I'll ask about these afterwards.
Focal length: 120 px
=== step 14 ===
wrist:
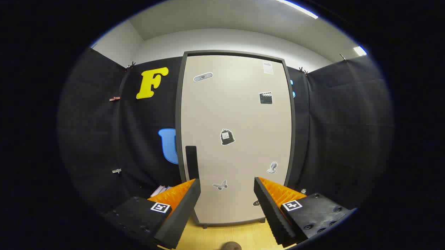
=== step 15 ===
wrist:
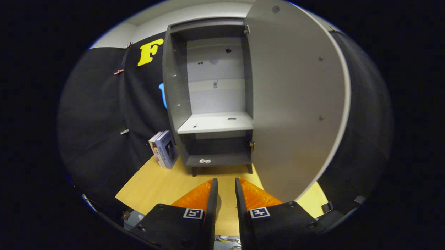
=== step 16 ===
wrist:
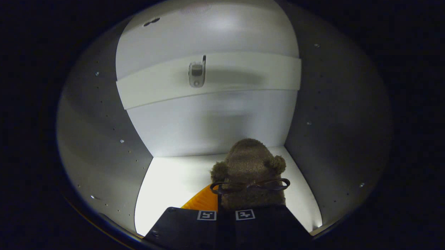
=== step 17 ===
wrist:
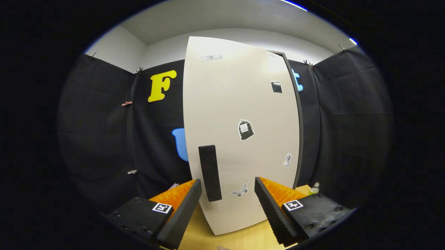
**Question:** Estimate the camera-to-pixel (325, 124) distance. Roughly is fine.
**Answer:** Approx. 66 centimetres

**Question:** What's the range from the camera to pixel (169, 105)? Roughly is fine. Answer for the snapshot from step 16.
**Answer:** Approx. 18 centimetres

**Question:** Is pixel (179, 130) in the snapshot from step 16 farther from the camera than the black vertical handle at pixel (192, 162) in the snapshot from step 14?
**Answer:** No

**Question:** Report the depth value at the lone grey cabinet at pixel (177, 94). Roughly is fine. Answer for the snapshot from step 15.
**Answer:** Approx. 51 centimetres

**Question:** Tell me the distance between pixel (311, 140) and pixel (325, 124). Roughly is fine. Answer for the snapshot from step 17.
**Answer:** Approx. 20 centimetres

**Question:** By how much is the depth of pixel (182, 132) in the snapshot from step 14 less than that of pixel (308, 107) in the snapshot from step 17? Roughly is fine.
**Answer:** 39 centimetres

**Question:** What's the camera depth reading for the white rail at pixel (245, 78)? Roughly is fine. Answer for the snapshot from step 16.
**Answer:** Approx. 16 centimetres

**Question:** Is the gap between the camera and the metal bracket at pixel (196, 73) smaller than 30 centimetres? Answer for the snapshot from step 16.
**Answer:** Yes

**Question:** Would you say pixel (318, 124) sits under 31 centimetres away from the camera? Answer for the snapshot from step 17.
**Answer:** No

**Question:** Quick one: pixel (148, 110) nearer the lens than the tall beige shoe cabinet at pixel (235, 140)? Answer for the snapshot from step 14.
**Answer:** No

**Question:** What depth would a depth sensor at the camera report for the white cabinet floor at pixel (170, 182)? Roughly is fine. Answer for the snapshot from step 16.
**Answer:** Approx. 18 centimetres

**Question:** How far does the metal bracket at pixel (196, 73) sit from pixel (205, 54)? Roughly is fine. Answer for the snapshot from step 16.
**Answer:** Approx. 4 centimetres

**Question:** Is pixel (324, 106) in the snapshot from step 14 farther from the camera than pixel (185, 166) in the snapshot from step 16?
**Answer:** Yes

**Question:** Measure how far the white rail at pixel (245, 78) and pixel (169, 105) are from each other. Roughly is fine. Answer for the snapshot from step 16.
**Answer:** Approx. 13 centimetres

